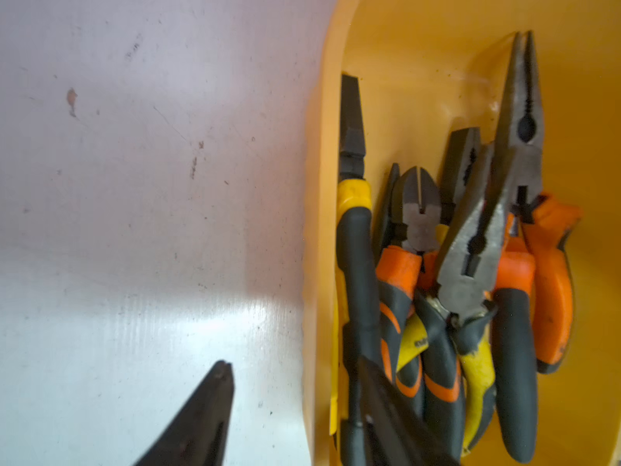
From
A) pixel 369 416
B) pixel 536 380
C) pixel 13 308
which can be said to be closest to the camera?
pixel 369 416

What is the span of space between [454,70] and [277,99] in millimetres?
102

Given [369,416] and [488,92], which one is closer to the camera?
[369,416]

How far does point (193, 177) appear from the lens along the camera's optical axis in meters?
0.12

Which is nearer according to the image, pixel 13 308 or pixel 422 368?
pixel 13 308

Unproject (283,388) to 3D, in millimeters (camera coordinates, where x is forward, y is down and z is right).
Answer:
(158, 88, -17)

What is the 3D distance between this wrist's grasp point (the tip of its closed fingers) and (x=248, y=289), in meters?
0.06

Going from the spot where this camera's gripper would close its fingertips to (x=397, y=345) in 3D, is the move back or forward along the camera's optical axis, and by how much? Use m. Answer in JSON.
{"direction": "forward", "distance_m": 0.032}

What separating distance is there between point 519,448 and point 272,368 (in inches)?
5.19

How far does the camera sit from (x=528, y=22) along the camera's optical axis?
4.84 inches

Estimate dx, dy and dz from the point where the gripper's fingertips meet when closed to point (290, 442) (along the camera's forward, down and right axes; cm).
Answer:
(6.9, 7.4, -0.6)

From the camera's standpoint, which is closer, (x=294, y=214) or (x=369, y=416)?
(x=369, y=416)

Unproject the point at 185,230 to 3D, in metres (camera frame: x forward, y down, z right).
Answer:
(0.128, -0.001, -0.064)

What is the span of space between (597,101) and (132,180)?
0.23 metres

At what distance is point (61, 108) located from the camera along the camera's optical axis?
0.11 m

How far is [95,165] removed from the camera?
0.11 metres

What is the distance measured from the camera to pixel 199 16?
0.12 metres

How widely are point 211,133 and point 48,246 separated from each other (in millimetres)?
90

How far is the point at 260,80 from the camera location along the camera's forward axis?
0.417ft

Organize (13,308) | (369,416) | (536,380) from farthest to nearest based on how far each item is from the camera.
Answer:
(536,380) > (13,308) > (369,416)

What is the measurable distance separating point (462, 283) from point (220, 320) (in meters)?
0.12

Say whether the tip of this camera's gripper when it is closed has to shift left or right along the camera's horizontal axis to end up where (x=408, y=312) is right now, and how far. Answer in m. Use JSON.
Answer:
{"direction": "right", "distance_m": 0.054}

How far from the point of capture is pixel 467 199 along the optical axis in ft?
0.42

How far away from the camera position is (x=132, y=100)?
0.11m

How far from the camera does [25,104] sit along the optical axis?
102mm

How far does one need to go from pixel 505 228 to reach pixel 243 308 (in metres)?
0.13

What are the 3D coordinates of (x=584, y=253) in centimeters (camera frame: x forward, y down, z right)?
(15.2, 1.0, 14.8)
